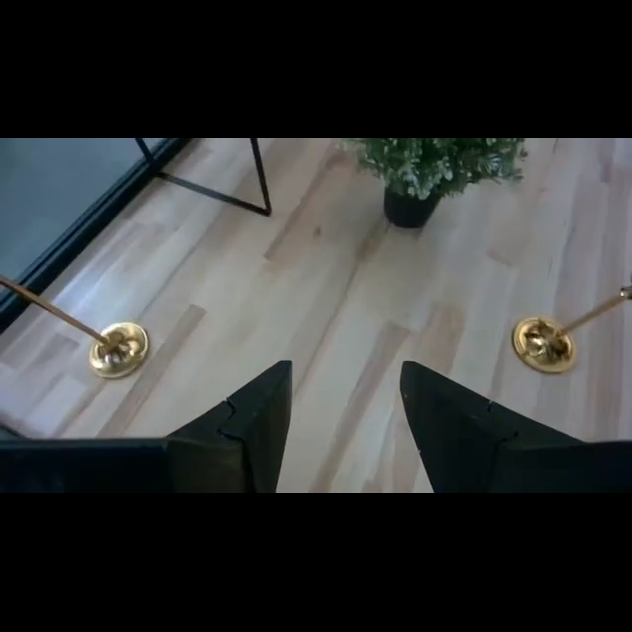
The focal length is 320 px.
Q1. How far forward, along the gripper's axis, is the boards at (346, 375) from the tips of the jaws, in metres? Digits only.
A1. 0.210

